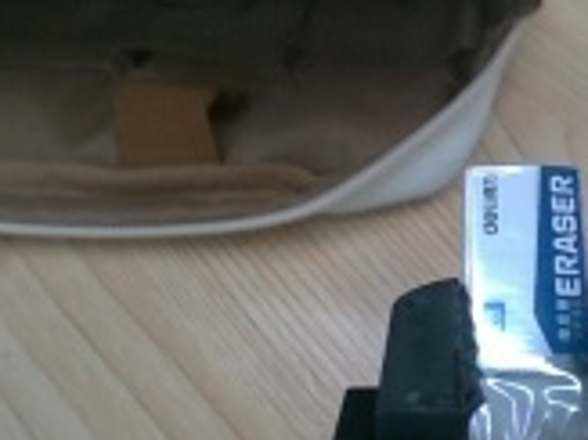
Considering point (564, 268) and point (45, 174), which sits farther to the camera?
point (45, 174)

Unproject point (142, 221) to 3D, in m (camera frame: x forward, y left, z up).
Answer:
(0.187, 0.032, -0.001)

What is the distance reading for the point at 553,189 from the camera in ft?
0.313

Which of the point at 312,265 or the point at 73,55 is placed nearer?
the point at 312,265

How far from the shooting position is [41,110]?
0.711 ft

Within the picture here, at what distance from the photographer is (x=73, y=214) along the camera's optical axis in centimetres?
19.3

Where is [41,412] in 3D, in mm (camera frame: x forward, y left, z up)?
(174, 51, -41)

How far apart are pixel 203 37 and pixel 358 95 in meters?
0.047

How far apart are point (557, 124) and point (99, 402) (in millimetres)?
120

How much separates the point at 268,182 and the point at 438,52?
0.053 metres

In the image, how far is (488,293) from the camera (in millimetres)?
92

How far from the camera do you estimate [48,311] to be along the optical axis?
0.189 metres

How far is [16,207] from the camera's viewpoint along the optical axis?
19.9cm

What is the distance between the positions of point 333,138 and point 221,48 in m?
0.043

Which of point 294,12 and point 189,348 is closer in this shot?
point 189,348

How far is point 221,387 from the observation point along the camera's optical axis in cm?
16.5

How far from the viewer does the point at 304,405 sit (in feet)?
0.518
